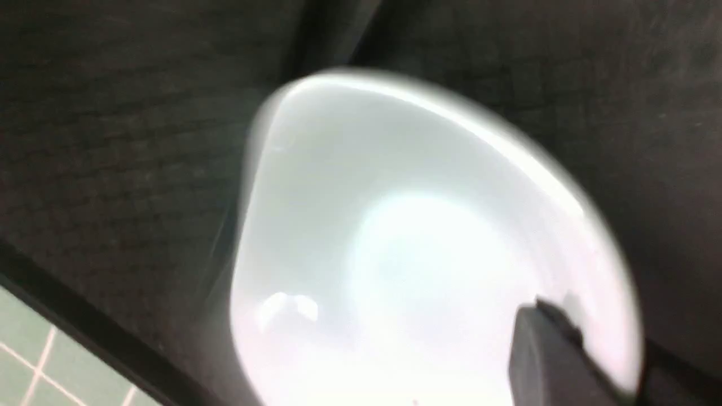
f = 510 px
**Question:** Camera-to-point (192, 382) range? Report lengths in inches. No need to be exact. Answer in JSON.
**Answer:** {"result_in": 9}

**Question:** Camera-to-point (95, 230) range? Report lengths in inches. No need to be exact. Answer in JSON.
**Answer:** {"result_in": 8}

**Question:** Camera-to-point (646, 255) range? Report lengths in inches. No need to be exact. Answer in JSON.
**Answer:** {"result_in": 6}

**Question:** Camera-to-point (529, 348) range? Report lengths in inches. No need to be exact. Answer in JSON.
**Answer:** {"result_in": 4}

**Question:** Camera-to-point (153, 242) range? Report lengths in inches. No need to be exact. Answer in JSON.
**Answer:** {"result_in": 8}

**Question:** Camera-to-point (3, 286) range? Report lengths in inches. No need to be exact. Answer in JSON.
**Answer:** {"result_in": 9}

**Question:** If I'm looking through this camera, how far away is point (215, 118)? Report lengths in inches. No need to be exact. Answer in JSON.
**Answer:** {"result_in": 7}

